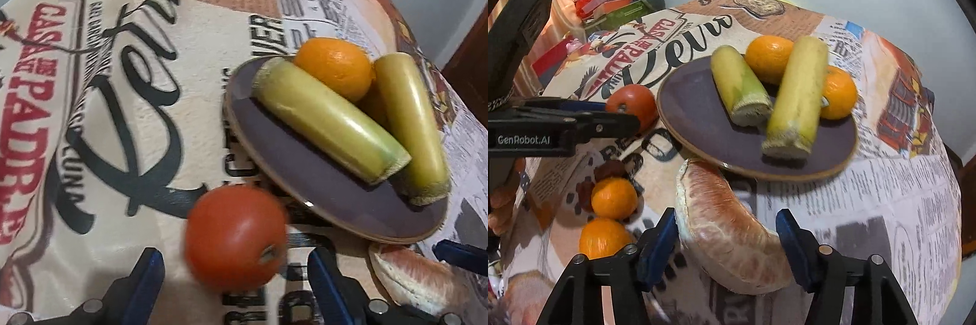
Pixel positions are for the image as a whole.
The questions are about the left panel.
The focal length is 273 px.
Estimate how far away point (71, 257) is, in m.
0.112
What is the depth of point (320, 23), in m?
0.296
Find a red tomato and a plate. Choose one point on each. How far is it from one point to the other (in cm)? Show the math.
Red tomato: pixel (236, 238), depth ≈ 10.3 cm
Plate: pixel (303, 167), depth ≈ 16.5 cm
Difference across the image ≈ 5.1 cm
Depth difference = 16.5 − 10.3 = 6.2 cm
Straight-line distance = √(difference across the image² + depth difference²) = √(5.1² + 6.2²) = 8.0 cm
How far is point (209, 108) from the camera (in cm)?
18.7
